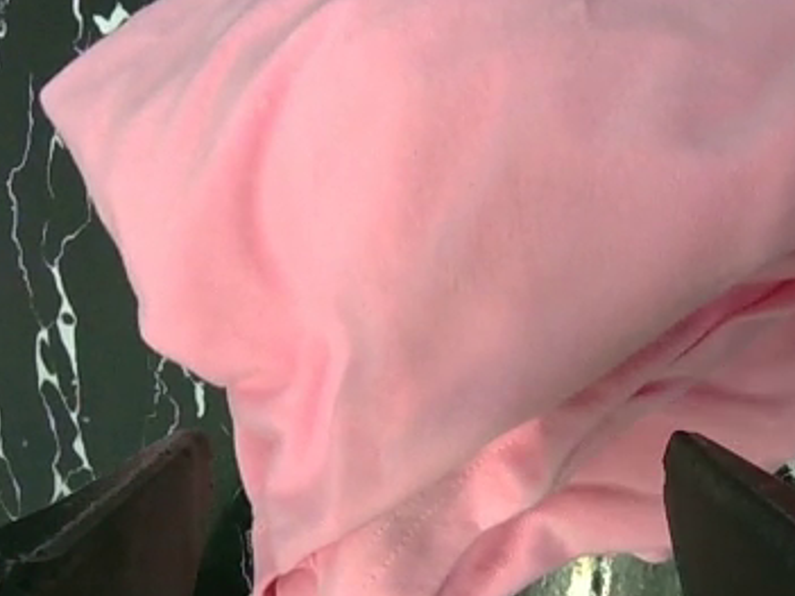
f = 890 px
How far is the pink cloth at pixel (497, 205) from the end of the gripper fingers? Roughly is fine. Answer in a sentence.

From the fingertips, the distance to the pink cloth at pixel (497, 205) comes to 0.05 m.

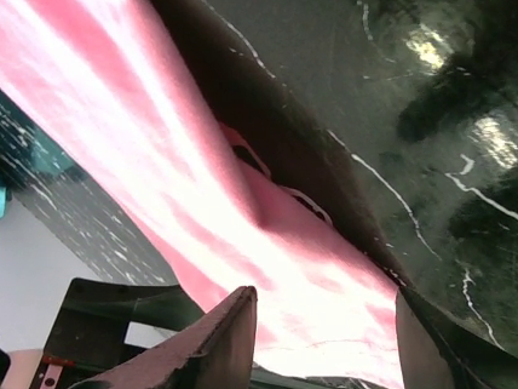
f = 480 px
How far is the cloth at pixel (50, 15) from the end of the gripper fingers? Roughly is fine. Answer in a sentence.

From the fingertips, the distance to the cloth at pixel (50, 15) comes to 0.14 m.

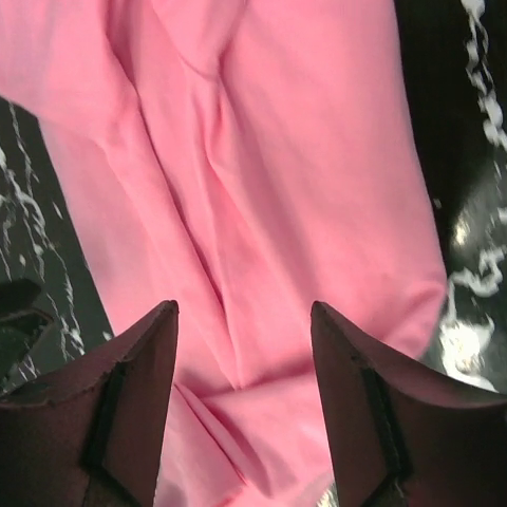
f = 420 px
How far is the pink t-shirt at pixel (228, 137) from the end of the gripper fingers? Roughly is fine. Answer in a sentence.

From the fingertips, the distance to the pink t-shirt at pixel (228, 137) comes to 0.10 m.

